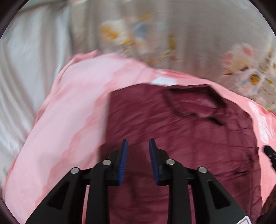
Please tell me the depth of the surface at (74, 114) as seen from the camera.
Roughly 28.5 centimetres
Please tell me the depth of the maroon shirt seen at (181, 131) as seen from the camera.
Roughly 26.0 centimetres
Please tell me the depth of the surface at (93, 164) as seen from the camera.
Roughly 20.6 centimetres
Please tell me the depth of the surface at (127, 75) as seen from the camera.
Roughly 37.0 centimetres
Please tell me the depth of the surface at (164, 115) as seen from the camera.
Roughly 28.8 centimetres
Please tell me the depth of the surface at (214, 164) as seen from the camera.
Roughly 19.4 centimetres
